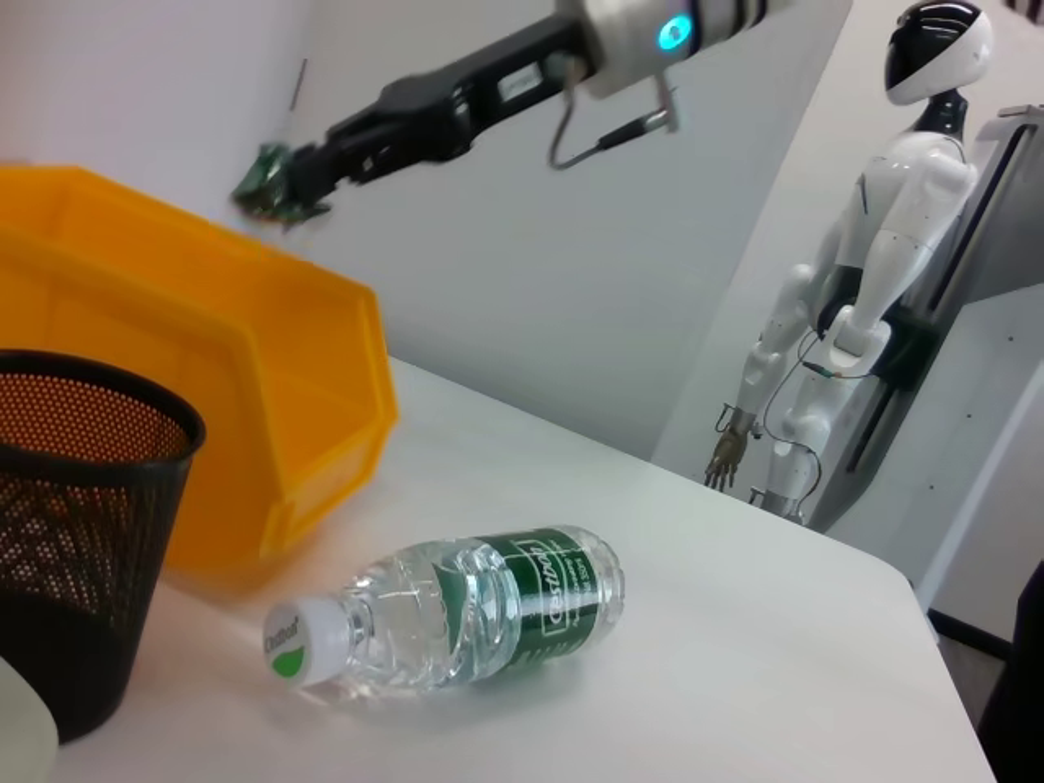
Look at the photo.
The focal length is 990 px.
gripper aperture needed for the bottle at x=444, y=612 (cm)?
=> Probably around 5.7 cm.
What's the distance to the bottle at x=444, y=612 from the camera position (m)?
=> 0.390 m or so.
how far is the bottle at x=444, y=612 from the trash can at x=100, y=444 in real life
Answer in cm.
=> Roughly 14.2 cm.
